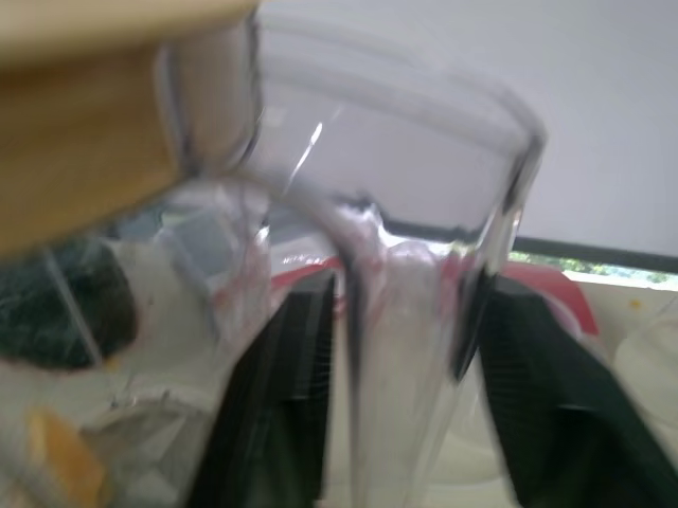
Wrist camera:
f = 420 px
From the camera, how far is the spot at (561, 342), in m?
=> around 0.072 m
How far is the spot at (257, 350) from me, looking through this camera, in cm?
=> around 6.8 cm
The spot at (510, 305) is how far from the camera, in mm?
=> around 78 mm
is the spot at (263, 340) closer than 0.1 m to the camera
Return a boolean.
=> true
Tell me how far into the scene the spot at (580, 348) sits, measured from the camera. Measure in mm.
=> around 72 mm
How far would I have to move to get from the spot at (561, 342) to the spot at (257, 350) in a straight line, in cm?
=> around 5.2 cm
